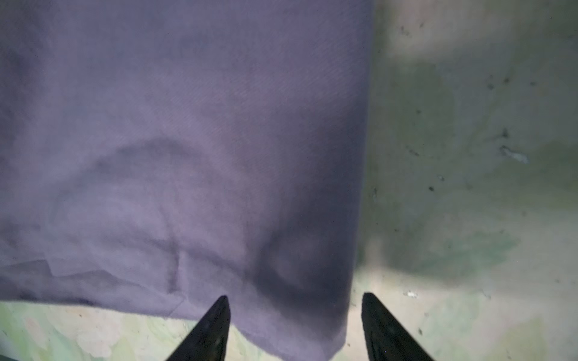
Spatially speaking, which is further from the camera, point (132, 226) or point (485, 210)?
point (132, 226)

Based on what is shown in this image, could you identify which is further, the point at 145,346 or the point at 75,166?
the point at 145,346

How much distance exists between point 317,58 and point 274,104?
0.082 feet

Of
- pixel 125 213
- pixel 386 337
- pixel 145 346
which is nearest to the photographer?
pixel 386 337

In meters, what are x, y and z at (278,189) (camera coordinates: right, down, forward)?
(-0.006, 0.002, 0.101)

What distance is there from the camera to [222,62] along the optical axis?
87 millimetres

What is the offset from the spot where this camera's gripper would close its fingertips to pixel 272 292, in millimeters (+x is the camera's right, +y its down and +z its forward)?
(-11, 7, 21)

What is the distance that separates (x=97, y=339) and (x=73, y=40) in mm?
252

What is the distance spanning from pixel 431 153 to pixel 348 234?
0.053 meters

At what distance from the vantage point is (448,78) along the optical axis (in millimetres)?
87

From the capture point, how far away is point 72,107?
4.15 inches

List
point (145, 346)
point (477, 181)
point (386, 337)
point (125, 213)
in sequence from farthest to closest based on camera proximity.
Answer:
1. point (145, 346)
2. point (125, 213)
3. point (477, 181)
4. point (386, 337)

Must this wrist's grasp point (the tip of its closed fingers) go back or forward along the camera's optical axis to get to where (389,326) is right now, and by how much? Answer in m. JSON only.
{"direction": "back", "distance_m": 0.023}

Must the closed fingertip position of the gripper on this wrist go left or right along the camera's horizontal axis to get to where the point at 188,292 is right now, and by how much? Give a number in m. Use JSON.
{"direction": "left", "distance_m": 0.063}

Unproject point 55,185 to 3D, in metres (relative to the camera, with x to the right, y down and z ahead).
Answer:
(-0.139, 0.000, 0.120)

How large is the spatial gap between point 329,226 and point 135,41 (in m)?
0.121

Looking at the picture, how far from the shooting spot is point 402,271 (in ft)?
0.361

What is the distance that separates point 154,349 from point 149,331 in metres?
0.021

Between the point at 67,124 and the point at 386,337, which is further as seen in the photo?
the point at 67,124

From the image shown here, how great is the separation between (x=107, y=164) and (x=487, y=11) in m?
0.185

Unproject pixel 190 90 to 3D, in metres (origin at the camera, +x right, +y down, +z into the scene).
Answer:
(-0.045, -0.040, 0.091)

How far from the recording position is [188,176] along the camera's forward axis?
103 mm

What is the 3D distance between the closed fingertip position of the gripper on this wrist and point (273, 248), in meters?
0.026

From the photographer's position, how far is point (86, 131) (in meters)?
0.106

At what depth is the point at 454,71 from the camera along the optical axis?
0.086m

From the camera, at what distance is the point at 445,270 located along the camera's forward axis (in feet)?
0.344

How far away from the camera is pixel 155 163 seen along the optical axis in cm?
10.3
